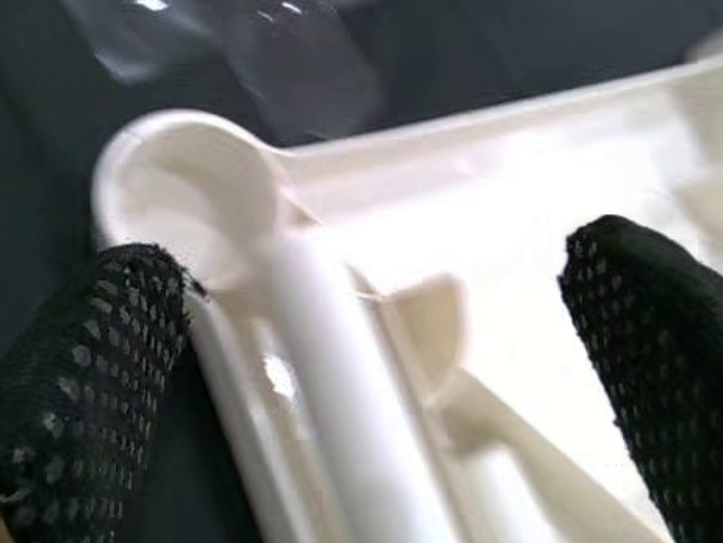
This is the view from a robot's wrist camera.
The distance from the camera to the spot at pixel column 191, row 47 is 0.22 m.
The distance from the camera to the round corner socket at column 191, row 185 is 0.21 m.
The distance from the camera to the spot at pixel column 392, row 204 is 0.23 m.
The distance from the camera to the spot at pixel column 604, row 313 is 0.09 m.
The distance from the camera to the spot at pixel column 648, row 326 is 0.08 m.
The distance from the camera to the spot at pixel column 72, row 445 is 0.06 m.
